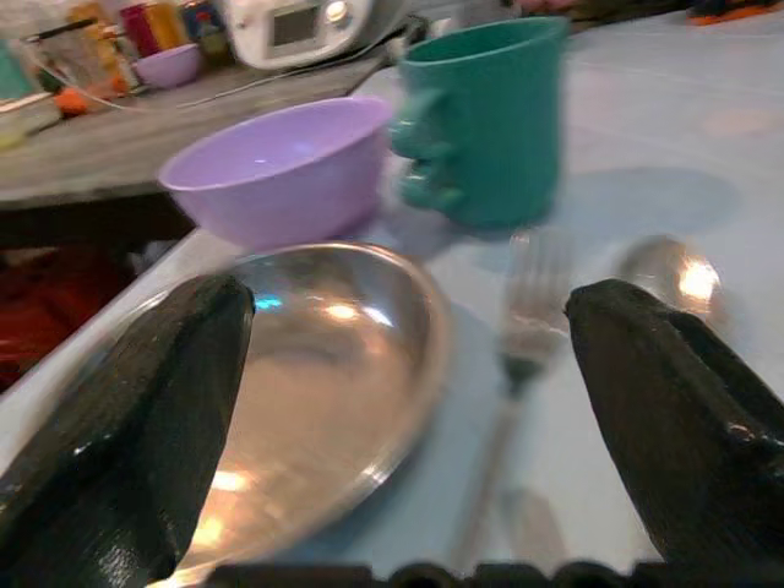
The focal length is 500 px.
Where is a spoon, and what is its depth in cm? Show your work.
Position in the image: (663, 266)
Edges: (631, 249), (721, 299)
Size in pixels = sqrt((721 - 631)^2 + (299 - 249)^2) = 103 px
Physical size ≈ 3.8 cm
Depth = focal length * physical size / size in pixels = 500 * 3.8 / 103 = 18.4 cm
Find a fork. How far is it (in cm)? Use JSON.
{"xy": [534, 327], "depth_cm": 18.0}
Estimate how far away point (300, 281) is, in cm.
21.9
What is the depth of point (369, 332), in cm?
19.5
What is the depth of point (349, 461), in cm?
15.3
